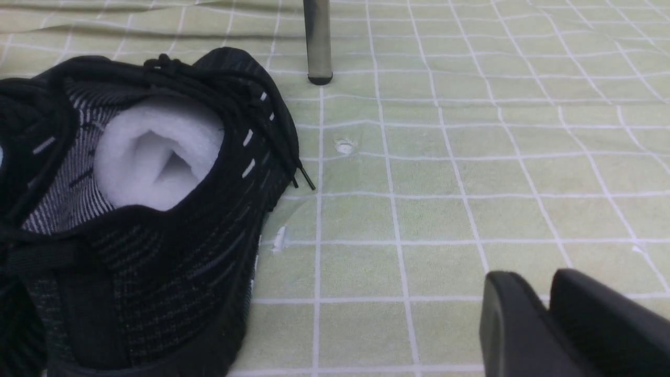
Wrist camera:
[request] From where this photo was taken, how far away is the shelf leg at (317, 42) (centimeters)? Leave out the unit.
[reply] 42.9
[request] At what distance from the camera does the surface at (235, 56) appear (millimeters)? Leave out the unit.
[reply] 361
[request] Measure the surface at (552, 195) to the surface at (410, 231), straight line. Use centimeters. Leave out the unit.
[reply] 11.0
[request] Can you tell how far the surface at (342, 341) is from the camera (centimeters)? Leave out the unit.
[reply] 25.7
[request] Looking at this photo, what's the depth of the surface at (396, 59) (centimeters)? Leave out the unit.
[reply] 47.9
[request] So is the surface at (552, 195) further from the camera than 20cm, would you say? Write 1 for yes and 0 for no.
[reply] 1
